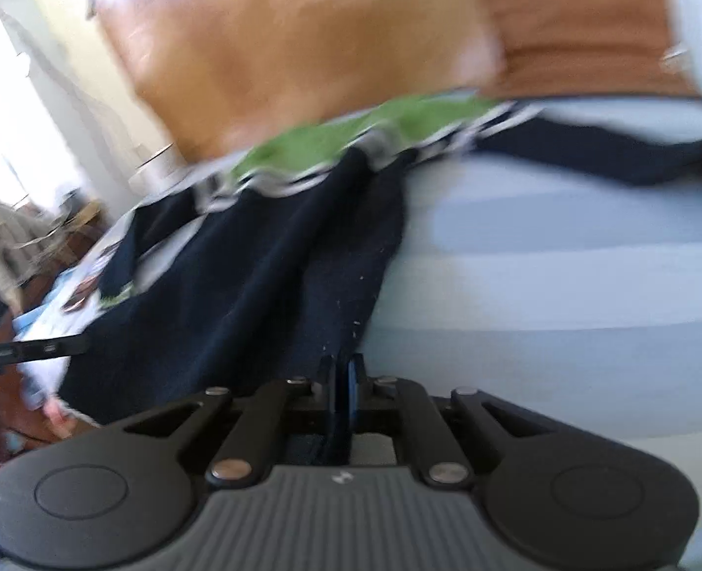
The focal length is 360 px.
1. Can you tell how far the spot at pixel (328,58) is from the camera, in inches?
21.2 inches
2. Let me know the depth of the spot at pixel (176,227). (in inches)
18.8 inches
3. Give me the direct distance from the spot at pixel (78,283) to the spot at pixel (532,146). (in inches)
28.1 inches
4. How far away from the viewer does the spot at pixel (78,283) sit, in inches?
21.3 inches
